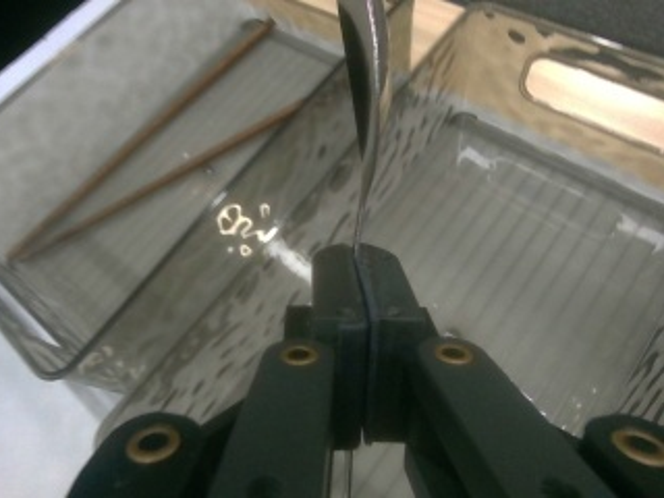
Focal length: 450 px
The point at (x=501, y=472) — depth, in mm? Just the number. 49
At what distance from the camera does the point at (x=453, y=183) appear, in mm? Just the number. 271
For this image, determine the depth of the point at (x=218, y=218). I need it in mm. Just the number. 199
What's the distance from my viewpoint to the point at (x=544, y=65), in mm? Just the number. 234
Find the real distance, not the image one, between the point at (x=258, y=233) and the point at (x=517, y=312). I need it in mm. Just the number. 139
